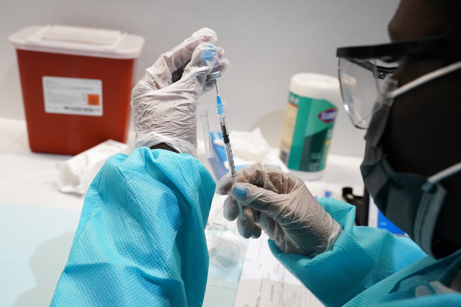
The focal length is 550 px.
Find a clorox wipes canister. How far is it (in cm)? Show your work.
Position in the image: (309, 123)
Endpoints: (301, 178), (316, 73)
Size in the image = sqrt((316 - 301)^2 + (178 - 73)^2) = 106 px
True size ≈ 19.7 cm
Distance from the camera = focal length * true size / size in the image = 550 * 19.7 / 106 = 102.2 cm
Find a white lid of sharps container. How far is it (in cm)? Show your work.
Position in the image: (78, 41)
Endpoints: (9, 37), (142, 46)
Size in the image = sqrt((142 - 9)^2 + (46 - 37)^2) = 133 px
True size ≈ 22.9 cm
Distance from the camera = focal length * true size / size in the image = 550 * 22.9 / 133 = 94.7 cm
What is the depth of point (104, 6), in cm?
101.7
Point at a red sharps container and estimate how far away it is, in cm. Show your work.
Position in the image: (75, 85)
Endpoints: (71, 153), (79, 27)
Size in the image = sqrt((79 - 71)^2 + (153 - 27)^2) = 126 px
True size ≈ 22.3 cm
Distance from the camera = focal length * true size / size in the image = 550 * 22.3 / 126 = 97.3 cm
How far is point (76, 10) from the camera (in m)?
1.023
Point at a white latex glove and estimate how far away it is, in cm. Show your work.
Position in the image: (176, 93)
Endpoints: (148, 146), (208, 28)
Size in the image = sqrt((208 - 148)^2 + (146 - 28)^2) = 132 px
True size ≈ 16.4 cm
Distance from the camera = focal length * true size / size in the image = 550 * 16.4 / 132 = 68.3 cm
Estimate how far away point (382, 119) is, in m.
0.585
